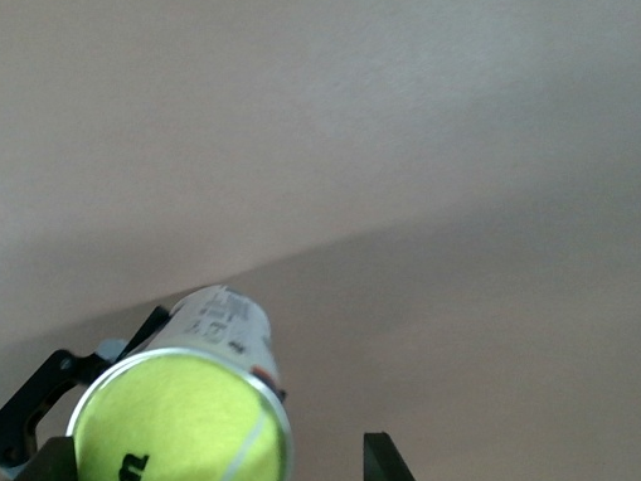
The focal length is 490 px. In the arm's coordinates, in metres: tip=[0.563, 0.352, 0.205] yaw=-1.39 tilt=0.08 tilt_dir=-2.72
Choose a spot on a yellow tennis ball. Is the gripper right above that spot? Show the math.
Yellow tennis ball: at (181, 458)
Where the gripper would land: (221, 442)
Gap right in the image: about -0.011 m
Gap up in the image: about 0.006 m, ignoring height (the point only appears below the landing spot because of the viewpoint)
Image right, in the arm's axes = (cos(yaw), sin(yaw)) = (cos(-1.39), sin(-1.39)) = (0.180, -0.984)
Image up, in the arm's axes = (-sin(yaw), cos(yaw)) = (0.984, 0.180)
Move = gap right * image right + gap up * image up = -0.011 * (0.180, -0.984) + 0.006 * (0.984, 0.180) = (0.004, 0.012) m
New position = tip + move = (0.563, 0.352) + (0.004, 0.012) = (0.567, 0.364) m
Distance to move = sqrt(0.004^2 + 0.012^2) = 0.013 m
Lined up (within 0.02 m)? 0.013 < 0.02, so yes
